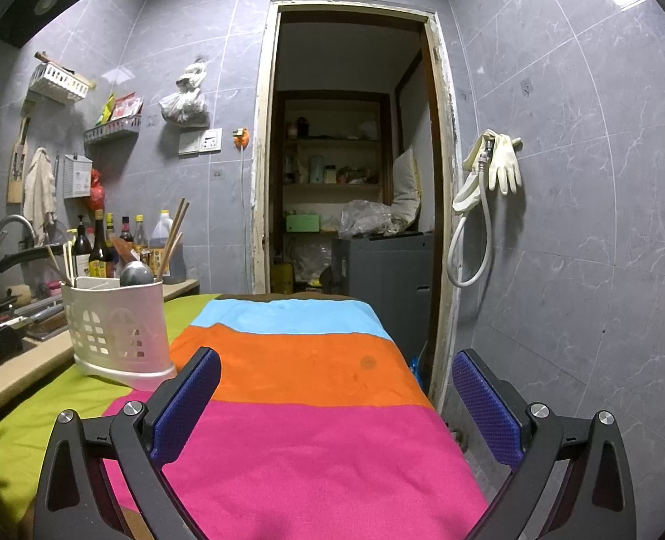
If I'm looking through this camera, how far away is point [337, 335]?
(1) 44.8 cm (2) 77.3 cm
(1) 44.8 cm
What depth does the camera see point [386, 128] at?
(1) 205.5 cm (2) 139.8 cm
(1) 205.5 cm
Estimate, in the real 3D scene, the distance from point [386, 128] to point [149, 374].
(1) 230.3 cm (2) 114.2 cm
(1) 230.3 cm
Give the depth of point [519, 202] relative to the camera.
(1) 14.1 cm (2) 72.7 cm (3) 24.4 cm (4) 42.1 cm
(2) 72.7 cm
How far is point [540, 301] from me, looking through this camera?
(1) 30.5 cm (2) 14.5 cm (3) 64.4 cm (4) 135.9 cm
(3) 64.4 cm
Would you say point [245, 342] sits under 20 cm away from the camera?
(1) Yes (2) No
(2) No
